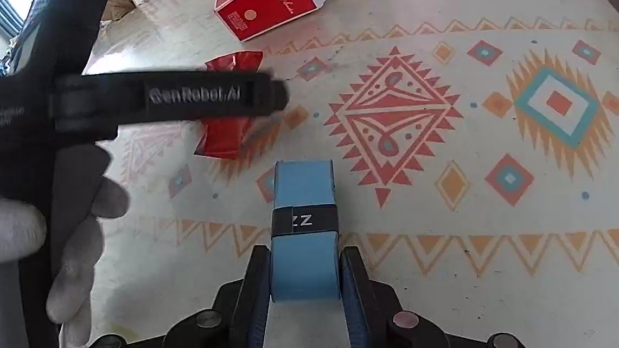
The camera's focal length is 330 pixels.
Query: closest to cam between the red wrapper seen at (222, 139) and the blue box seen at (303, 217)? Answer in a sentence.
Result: The nearer to the camera, of the red wrapper seen at (222, 139) and the blue box seen at (303, 217), is the blue box.
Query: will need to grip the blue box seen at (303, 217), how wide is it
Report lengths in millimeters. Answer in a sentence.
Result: The span of the blue box seen at (303, 217) from edge to edge is 24 millimeters.
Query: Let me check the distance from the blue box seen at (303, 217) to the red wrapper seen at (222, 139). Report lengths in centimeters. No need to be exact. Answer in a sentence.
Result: The estimated distance from the red wrapper seen at (222, 139) to the blue box seen at (303, 217) is 8 centimeters.
